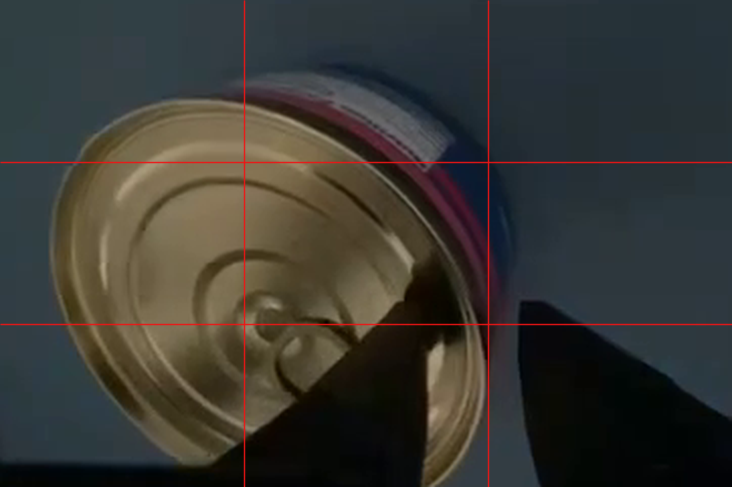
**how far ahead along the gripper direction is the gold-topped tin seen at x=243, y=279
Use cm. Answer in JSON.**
{"answer_cm": 0.8}

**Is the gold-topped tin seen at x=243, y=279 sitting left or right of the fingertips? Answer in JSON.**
{"answer": "left"}

